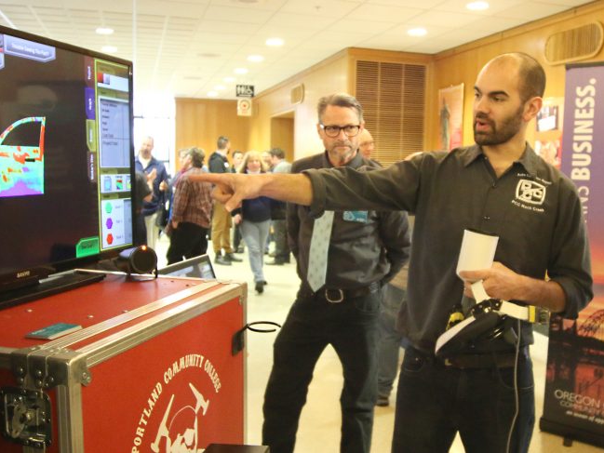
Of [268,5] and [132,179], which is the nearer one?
[132,179]

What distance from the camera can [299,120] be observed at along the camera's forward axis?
11125 mm

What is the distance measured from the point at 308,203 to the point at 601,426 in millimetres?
2326

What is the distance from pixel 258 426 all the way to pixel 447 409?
177 cm

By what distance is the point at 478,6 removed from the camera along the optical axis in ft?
19.3

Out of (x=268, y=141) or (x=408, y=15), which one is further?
(x=268, y=141)

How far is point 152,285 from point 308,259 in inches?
37.6

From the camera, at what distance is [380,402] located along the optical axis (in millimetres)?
3560

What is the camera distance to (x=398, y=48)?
27.5 ft

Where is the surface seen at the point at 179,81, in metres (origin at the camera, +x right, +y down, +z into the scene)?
(-2.60, -3.09, 13.01)

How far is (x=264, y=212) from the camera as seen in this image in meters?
7.02

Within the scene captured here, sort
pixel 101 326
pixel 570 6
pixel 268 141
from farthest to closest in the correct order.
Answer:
pixel 268 141
pixel 570 6
pixel 101 326

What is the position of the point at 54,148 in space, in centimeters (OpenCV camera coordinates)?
(-53, -17, 133)

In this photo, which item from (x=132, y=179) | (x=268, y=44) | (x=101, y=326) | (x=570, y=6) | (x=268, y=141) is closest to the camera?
(x=101, y=326)

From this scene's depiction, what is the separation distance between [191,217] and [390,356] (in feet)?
9.67

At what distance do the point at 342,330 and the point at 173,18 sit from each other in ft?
18.7

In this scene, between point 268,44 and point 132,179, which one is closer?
point 132,179

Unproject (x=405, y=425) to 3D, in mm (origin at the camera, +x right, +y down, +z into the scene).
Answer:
(299, 575, 1718)

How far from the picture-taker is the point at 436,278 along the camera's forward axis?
5.61ft

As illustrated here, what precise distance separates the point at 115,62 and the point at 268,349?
335cm

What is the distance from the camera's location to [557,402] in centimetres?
312

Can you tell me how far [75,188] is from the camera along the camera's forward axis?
1408 mm

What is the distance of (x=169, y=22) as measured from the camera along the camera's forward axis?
729 cm
